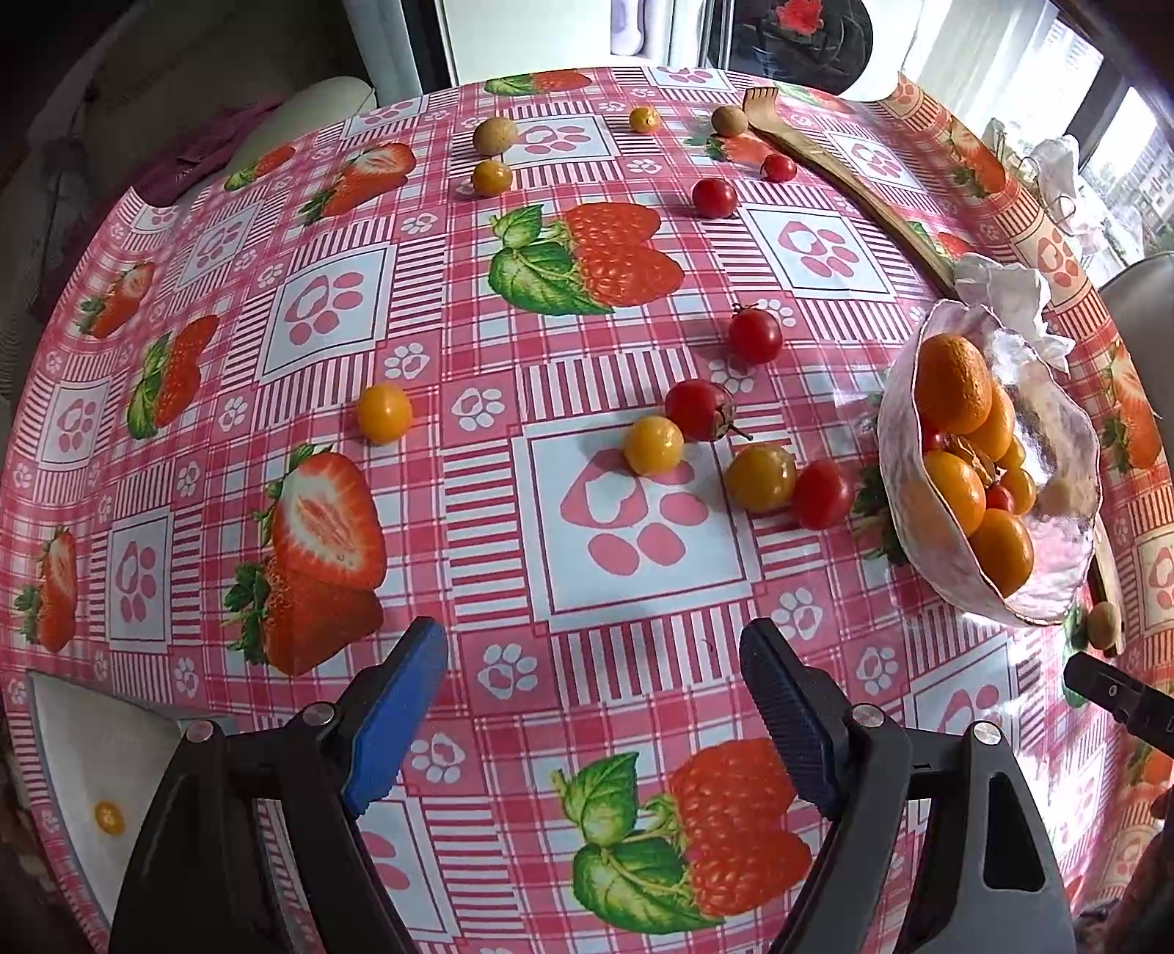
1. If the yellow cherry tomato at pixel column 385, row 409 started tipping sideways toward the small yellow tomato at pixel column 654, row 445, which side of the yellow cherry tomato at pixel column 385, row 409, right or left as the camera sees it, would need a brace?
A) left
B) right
B
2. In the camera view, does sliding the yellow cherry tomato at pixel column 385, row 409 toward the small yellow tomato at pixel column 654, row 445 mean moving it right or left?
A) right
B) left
A
